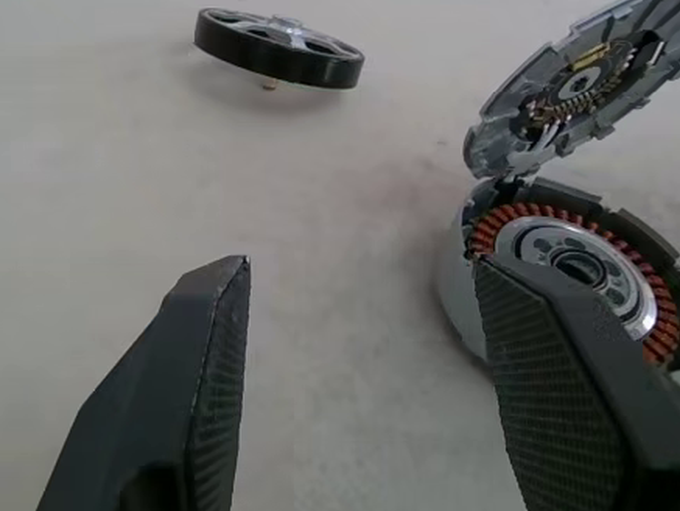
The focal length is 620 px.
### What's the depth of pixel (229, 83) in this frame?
29 cm

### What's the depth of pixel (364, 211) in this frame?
24 cm

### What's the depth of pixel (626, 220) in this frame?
24 cm

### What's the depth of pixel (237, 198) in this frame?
23 cm

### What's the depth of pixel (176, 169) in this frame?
23 cm

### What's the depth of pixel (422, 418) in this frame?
18 cm

